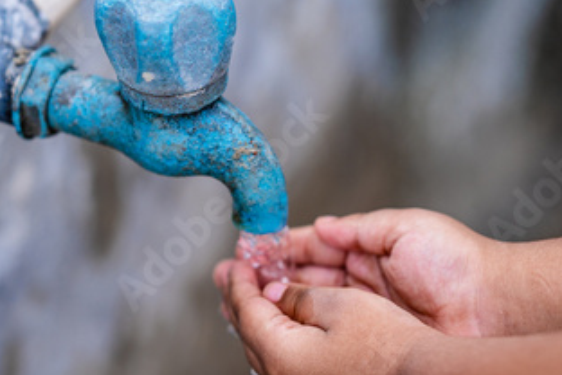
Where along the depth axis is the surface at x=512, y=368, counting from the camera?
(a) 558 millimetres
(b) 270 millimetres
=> b
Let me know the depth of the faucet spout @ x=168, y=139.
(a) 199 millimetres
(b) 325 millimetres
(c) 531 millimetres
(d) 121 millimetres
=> b
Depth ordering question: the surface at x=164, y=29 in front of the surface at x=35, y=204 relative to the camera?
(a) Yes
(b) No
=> a
